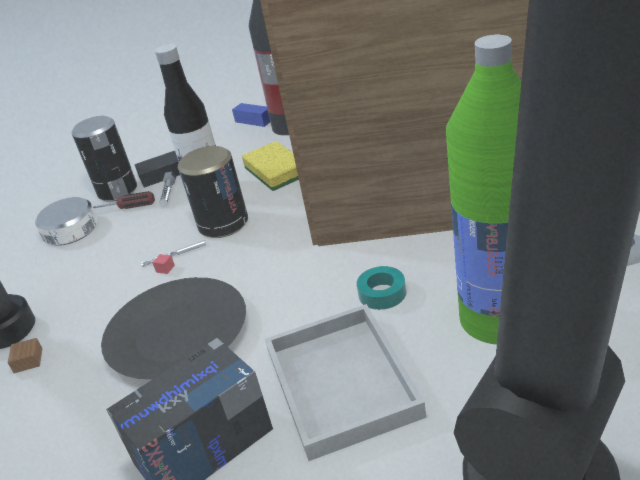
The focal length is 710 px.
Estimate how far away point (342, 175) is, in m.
0.871
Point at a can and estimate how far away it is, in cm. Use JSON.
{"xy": [104, 157], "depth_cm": 107.9}
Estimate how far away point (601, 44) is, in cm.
31.9
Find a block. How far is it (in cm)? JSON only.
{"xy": [251, 114], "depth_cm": 125.4}
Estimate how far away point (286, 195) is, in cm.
105.3
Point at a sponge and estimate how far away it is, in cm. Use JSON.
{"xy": [272, 165], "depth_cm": 108.4}
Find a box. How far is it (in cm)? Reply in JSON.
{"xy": [193, 416], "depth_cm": 62.2}
